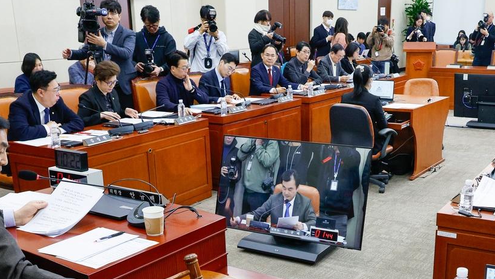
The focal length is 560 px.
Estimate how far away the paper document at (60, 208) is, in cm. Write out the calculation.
Opposite edges: (18, 229), (103, 188)
True size ≈ 36.1 cm
Size in the image = √((103 - 18)² + (229 - 188)²) = 94 px
Distance from the camera = focal length · true size / size in the image = 560 · 36.1 / 94 = 215.1 cm
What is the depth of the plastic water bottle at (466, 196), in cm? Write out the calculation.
Opposite edges: (470, 179), (465, 213)
True size ≈ 15.9 cm
Size in the image = √((470 - 465)² + (213 - 179)²) = 34 px
Distance from the camera = focal length · true size / size in the image = 560 · 15.9 / 34 = 261.9 cm
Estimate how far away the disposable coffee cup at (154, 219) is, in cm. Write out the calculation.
Opposite edges: (153, 205), (153, 236)
True size ≈ 11.1 cm
Size in the image = 236 - 205 = 31 px
Distance from the camera = focal length · true size / size in the image = 560 · 11.1 / 31 = 200.5 cm
